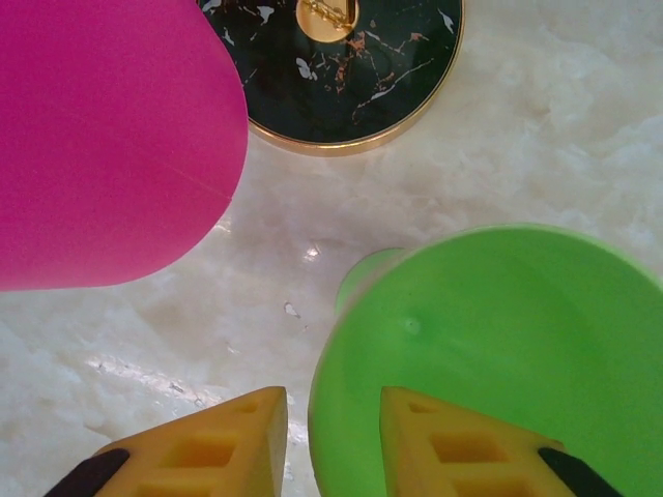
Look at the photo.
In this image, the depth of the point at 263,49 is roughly 23cm.
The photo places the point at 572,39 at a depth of 25cm.
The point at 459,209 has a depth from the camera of 25cm.
